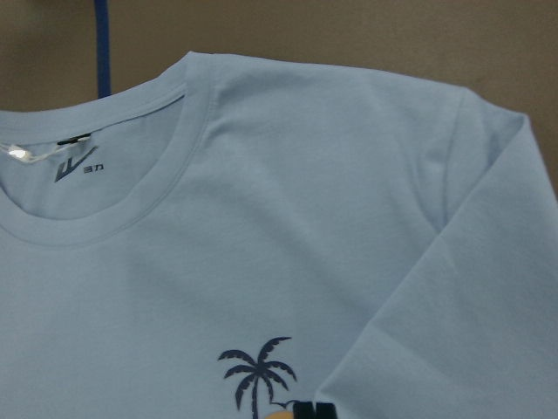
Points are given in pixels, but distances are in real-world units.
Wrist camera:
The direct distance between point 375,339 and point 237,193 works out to 10.6 centimeters.
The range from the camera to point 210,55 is 26.0 centimeters.
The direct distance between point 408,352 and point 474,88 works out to 14.1 centimeters.
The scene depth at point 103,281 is 23.7 centimeters.
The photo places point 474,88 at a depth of 21.6 centimeters.
